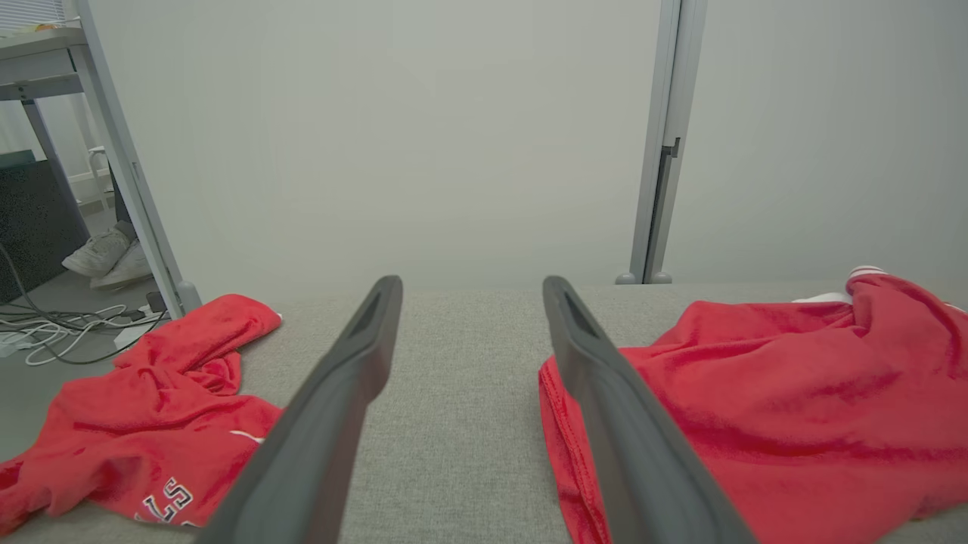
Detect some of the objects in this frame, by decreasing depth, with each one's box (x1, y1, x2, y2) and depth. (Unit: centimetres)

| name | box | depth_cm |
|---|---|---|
| gray shoe | [90, 240, 153, 290] | 128.6 |
| gray shoe | [62, 227, 131, 278] | 120.9 |
| white partition panel | [92, 0, 660, 300] | 68.1 |
| white partition panel | [659, 0, 968, 283] | 61.7 |
| red cloth garment | [0, 295, 281, 535] | 22.3 |
| red cloth garment | [539, 267, 968, 544] | 21.1 |

